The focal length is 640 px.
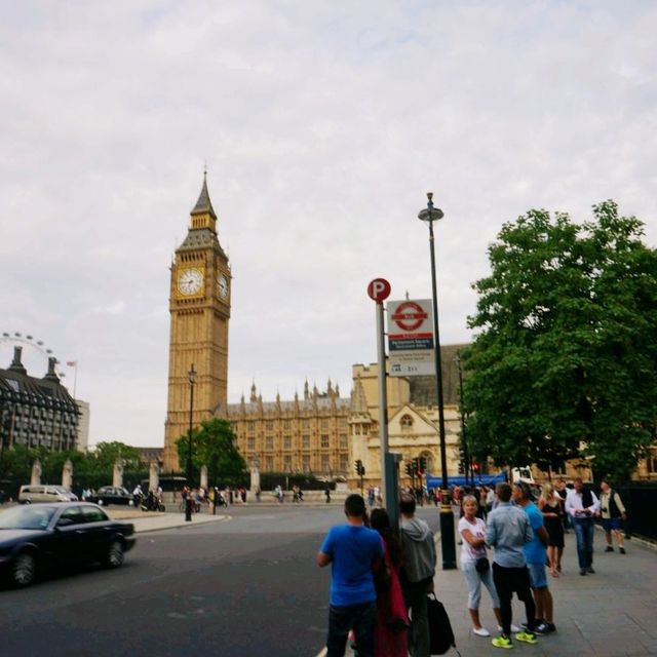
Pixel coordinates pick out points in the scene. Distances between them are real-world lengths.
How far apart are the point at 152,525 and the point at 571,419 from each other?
61.8 ft

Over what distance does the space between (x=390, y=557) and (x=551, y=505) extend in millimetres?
7452

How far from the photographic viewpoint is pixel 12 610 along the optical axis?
9453 millimetres

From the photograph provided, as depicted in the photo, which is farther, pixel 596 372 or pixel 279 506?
pixel 279 506

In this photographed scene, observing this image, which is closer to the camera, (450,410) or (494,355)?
(494,355)

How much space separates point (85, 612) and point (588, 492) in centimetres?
911

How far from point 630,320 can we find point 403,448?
50.1 m

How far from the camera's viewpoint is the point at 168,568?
14.2 meters

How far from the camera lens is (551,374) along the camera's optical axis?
73.4 ft

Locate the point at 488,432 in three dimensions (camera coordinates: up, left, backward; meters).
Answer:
(-4.10, -6.28, -25.34)

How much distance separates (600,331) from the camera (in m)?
22.8

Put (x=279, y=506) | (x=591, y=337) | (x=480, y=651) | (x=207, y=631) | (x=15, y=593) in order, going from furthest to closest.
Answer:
1. (x=279, y=506)
2. (x=591, y=337)
3. (x=15, y=593)
4. (x=207, y=631)
5. (x=480, y=651)

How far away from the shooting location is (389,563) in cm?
550

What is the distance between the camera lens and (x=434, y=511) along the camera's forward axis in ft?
134

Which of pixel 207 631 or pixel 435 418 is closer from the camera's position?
pixel 207 631

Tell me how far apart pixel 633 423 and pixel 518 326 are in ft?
18.1

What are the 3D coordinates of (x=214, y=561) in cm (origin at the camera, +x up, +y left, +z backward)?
(-561, 276, -1553)

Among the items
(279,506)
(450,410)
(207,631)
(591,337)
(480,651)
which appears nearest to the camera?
(480,651)

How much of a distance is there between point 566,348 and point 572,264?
4.74 meters

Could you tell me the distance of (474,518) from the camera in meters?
8.33

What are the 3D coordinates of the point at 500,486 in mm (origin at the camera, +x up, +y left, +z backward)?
(-1887, -2059, -7715)

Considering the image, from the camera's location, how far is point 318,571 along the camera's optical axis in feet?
45.8

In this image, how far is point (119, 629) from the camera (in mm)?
8227
